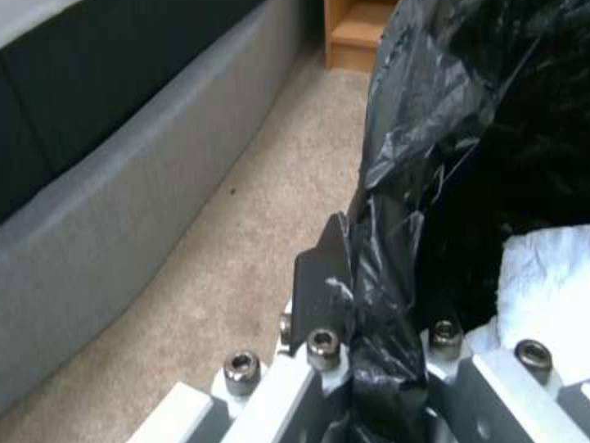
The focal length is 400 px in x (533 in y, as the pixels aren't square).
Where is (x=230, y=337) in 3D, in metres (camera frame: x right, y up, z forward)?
(-0.088, -0.120, 0.545)

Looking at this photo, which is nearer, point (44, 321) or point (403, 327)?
point (403, 327)

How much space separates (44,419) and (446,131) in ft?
1.860

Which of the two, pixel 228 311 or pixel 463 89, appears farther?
pixel 228 311

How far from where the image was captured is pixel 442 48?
106 mm

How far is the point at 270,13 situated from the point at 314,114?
7.06 inches

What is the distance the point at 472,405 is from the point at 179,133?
58.0cm

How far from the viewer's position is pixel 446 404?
98 millimetres

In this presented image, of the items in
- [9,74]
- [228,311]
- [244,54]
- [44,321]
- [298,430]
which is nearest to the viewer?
[298,430]

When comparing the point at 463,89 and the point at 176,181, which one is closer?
the point at 463,89

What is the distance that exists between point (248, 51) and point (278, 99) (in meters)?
0.192

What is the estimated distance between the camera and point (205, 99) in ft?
2.151

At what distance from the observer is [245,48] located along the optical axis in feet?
2.443

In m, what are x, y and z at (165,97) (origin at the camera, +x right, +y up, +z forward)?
(-0.188, 0.135, 0.594)

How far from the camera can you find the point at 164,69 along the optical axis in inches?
23.18

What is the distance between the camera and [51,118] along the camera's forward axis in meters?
0.452

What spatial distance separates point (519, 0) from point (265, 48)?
0.758m

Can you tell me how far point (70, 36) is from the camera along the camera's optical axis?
446mm

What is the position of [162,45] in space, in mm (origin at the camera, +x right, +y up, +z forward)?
(-186, 185, 575)

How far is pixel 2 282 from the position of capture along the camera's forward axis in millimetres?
437

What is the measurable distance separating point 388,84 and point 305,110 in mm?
803

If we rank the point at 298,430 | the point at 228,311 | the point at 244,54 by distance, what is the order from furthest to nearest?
the point at 244,54, the point at 228,311, the point at 298,430

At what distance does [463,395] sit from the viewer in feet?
0.300
